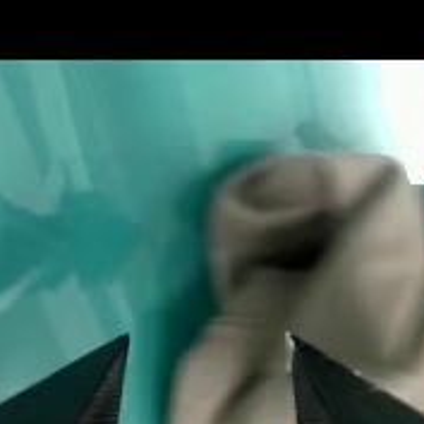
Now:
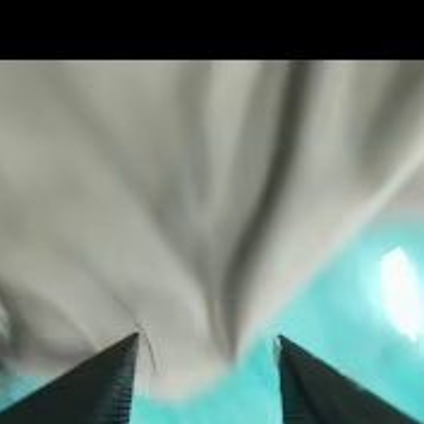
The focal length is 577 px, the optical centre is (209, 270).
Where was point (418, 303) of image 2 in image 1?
out of view
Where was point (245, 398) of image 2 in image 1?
out of view
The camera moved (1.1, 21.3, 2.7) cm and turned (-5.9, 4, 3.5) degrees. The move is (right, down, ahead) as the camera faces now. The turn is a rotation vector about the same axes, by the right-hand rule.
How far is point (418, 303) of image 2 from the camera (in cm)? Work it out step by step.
Match in image 1: out of view, so can't triangulate
Depth ≈ 41.8 cm
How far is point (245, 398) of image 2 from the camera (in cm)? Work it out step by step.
Match in image 1: out of view, so can't triangulate
Depth ≈ 36.3 cm
